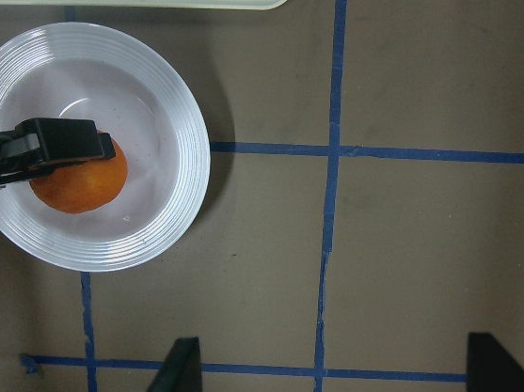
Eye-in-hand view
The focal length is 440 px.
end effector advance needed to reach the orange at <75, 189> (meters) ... 0.197
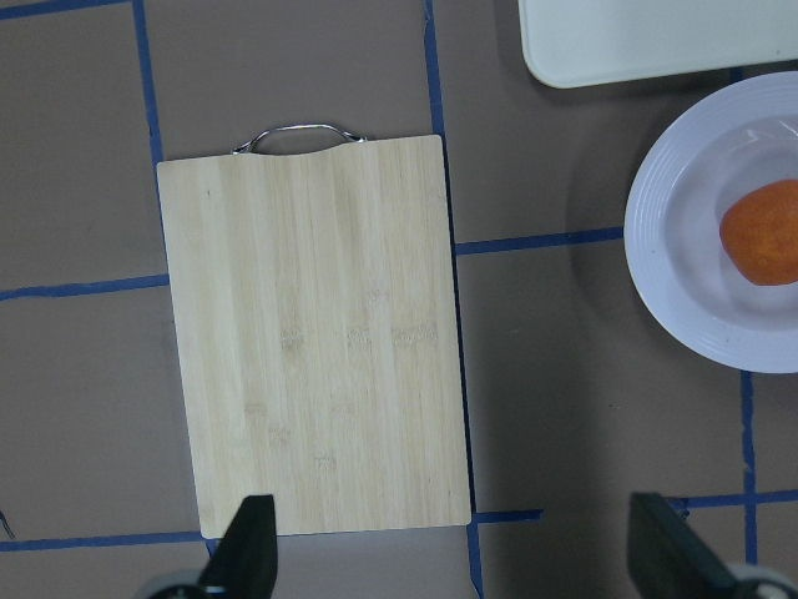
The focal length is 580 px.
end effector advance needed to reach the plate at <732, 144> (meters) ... 0.306
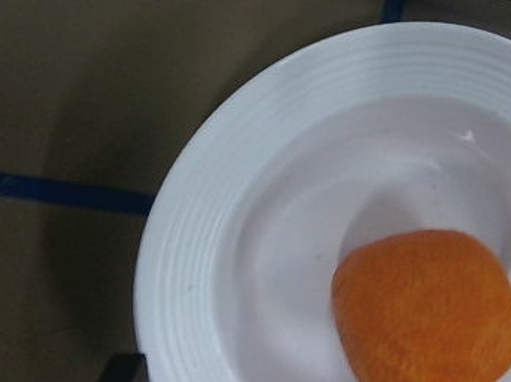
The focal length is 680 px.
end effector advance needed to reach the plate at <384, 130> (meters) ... 0.134
